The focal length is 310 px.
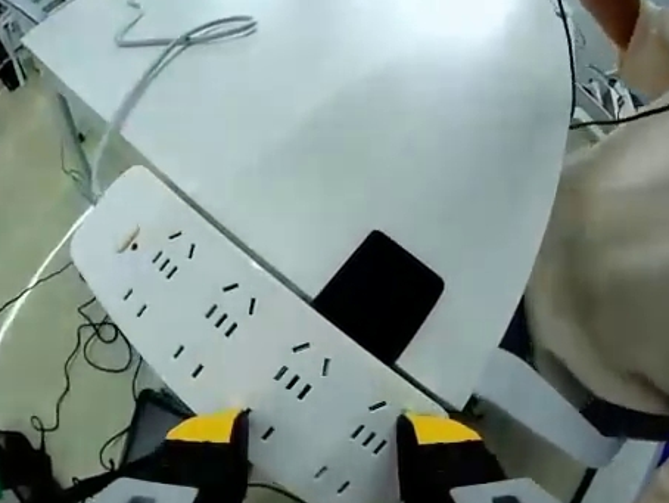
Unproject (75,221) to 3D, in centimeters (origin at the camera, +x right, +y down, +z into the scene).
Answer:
(-104.6, -14.2, 93.2)

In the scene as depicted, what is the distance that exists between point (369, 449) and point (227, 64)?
0.960 feet

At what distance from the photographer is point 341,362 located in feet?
0.419

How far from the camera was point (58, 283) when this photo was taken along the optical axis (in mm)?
827

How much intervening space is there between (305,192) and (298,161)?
24 mm

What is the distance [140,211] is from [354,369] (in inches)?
5.43

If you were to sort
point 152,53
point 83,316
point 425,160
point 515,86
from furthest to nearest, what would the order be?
point 83,316, point 515,86, point 152,53, point 425,160

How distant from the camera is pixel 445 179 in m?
0.191

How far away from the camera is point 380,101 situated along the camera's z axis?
0.710ft

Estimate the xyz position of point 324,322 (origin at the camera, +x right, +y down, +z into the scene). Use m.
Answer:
(-0.004, 0.031, 0.134)

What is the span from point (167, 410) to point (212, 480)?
84.5cm

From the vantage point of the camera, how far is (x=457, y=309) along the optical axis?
0.157 metres

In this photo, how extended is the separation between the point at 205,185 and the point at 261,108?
7.4 cm

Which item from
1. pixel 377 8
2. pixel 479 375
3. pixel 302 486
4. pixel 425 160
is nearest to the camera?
pixel 302 486

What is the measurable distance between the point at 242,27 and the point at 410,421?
34.5 centimetres

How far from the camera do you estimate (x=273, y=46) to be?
0.784ft

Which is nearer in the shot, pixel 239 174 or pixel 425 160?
pixel 239 174

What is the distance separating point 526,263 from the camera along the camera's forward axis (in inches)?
6.87

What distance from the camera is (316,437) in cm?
11.5

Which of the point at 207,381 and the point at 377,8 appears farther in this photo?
the point at 377,8

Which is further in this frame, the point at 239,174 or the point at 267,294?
the point at 239,174

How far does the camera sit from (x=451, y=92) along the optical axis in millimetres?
236

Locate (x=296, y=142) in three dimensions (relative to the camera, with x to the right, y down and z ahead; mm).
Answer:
(-23, -70, 190)
